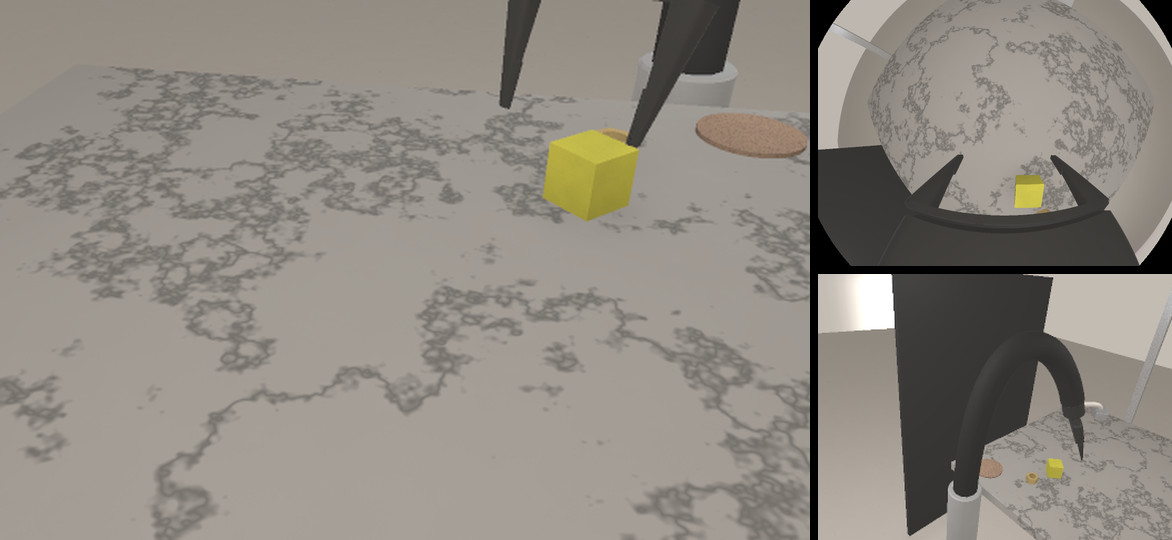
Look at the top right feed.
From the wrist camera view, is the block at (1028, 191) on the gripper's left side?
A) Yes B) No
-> B
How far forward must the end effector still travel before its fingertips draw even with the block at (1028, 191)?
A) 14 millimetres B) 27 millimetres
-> A
